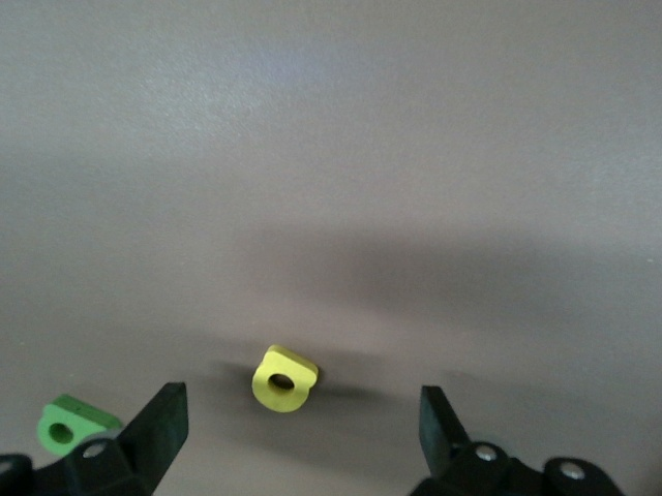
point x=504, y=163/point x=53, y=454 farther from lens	Point x=53, y=454
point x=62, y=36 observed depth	16.1 cm
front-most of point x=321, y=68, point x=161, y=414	Point x=161, y=414
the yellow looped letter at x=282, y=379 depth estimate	17.6 cm
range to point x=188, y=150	16.4 cm
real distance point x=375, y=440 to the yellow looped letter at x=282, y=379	5.0 cm
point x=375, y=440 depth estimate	17.8 cm
